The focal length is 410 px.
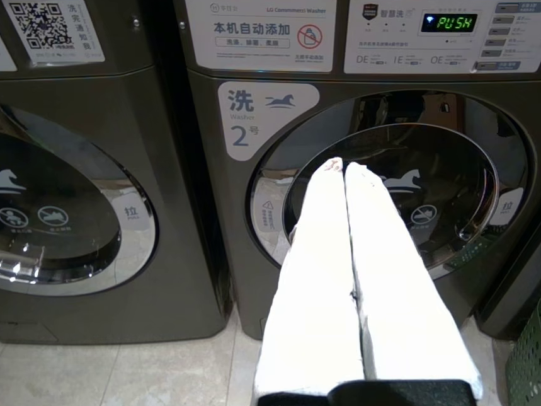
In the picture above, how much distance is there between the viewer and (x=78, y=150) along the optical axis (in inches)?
28.27

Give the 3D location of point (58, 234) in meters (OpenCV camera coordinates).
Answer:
(-0.434, 0.064, 0.891)

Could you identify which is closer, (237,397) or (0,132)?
(0,132)

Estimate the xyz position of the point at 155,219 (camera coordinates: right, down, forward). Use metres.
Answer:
(-0.228, 0.033, 0.852)

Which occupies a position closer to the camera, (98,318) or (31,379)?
(98,318)

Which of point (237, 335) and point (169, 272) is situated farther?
point (237, 335)

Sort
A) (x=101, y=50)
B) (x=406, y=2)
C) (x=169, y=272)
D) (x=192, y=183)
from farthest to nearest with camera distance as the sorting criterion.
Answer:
(x=169, y=272) > (x=192, y=183) > (x=101, y=50) > (x=406, y=2)

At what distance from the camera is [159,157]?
0.739 metres

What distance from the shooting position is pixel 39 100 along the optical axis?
64.2 cm

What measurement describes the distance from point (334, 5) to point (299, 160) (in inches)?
10.50

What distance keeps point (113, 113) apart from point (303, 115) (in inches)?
11.62

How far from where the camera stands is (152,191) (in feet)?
2.593

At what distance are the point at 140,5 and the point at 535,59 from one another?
0.544m

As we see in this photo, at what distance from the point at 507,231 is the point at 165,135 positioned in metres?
0.712

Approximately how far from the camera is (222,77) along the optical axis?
59.4 cm

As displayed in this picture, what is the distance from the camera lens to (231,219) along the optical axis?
33.12 inches

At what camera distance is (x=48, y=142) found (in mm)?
708

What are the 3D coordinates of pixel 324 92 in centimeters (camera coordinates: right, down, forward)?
(7.8, -16.0, 59.7)

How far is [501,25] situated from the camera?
1.684 ft

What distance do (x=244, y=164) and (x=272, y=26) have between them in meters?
0.246

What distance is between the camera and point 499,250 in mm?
895

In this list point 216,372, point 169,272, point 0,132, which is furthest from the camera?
point 216,372

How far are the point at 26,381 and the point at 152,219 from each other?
0.736 meters
